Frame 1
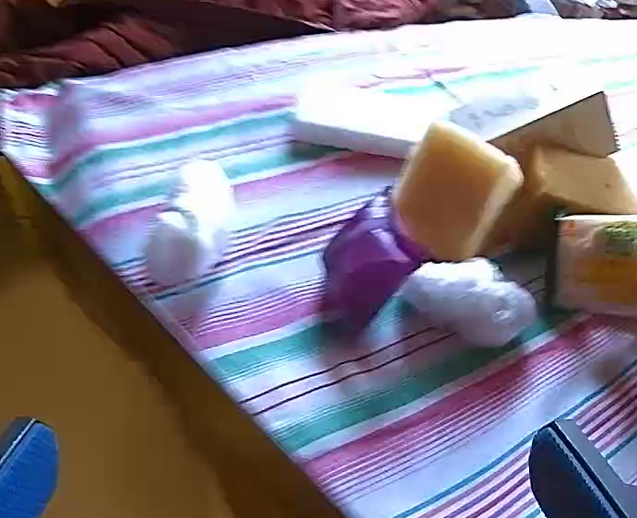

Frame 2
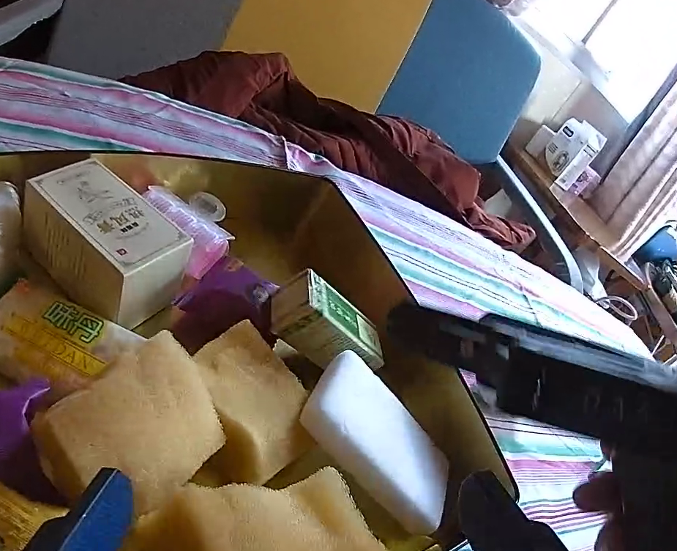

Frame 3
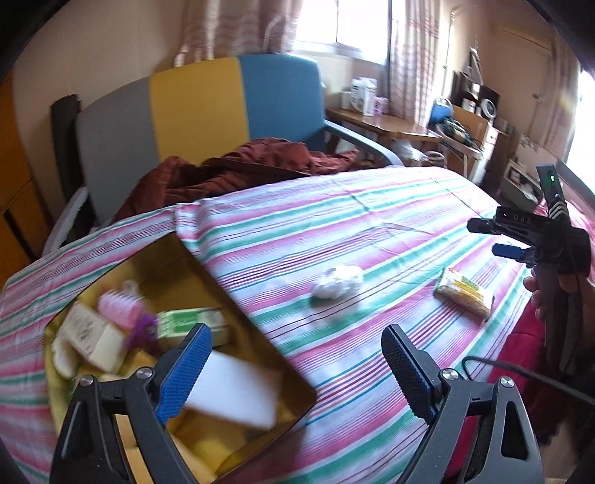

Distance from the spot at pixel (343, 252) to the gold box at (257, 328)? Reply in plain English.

From the gold box at (257, 328) to the spot at pixel (343, 252) it is 7.8 inches.

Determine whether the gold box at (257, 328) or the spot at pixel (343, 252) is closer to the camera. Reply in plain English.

Of the gold box at (257, 328) and the spot at pixel (343, 252), the one in front from the camera's view is the gold box at (257, 328).

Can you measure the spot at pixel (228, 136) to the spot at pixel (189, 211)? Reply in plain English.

Straight-line distance, the spot at pixel (228, 136) to the spot at pixel (189, 211): 22.2 inches.

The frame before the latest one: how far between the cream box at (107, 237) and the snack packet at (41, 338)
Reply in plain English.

The straight-line distance between the cream box at (107, 237) and the snack packet at (41, 338) is 2.4 inches.

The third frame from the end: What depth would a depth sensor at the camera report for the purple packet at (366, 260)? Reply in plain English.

The range from the camera to the purple packet at (366, 260) is 9.9 inches.

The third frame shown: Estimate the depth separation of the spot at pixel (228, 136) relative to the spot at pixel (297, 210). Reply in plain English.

The depth of the spot at pixel (228, 136) exceeds that of the spot at pixel (297, 210) by 15.4 inches.

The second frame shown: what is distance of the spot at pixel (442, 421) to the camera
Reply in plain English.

The z-distance from the camera to the spot at pixel (442, 421) is 10.4 inches.

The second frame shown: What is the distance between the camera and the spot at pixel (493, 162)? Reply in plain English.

The depth of the spot at pixel (493, 162) is 45.3 inches.

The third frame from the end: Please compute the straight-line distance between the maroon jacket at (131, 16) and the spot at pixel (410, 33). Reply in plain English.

distance from the maroon jacket at (131, 16) to the spot at pixel (410, 33) is roughly 11.1 inches

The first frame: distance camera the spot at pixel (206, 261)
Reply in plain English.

The camera sees the spot at pixel (206, 261) at a depth of 10.6 inches.

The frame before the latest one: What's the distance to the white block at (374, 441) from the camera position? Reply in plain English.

The camera sees the white block at (374, 441) at a depth of 8.1 inches.

